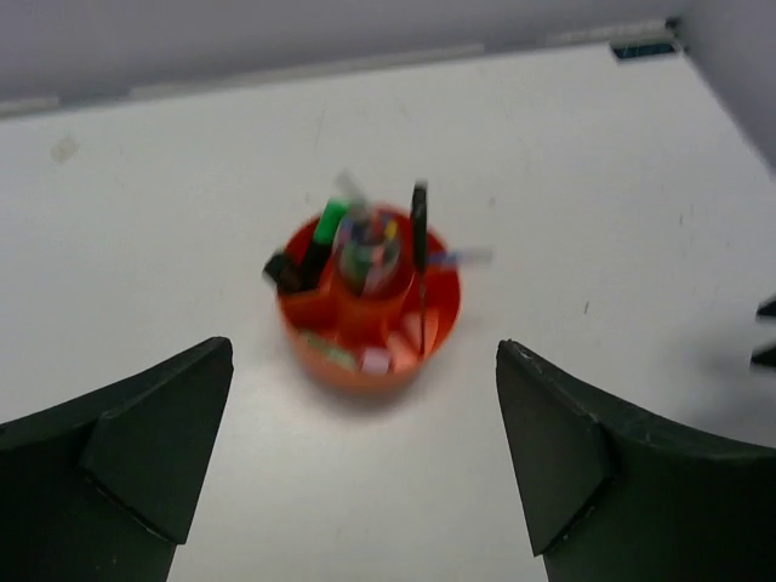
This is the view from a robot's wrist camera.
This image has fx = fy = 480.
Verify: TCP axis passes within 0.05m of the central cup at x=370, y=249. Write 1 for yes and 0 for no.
0

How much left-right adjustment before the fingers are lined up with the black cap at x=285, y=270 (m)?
0.067 to the left

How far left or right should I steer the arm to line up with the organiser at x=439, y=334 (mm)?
56 to the right

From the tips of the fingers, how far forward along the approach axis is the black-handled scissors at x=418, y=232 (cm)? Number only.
17.5

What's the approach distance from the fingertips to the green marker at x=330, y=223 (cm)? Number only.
20.4

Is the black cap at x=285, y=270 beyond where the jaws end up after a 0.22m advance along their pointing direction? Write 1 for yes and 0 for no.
0

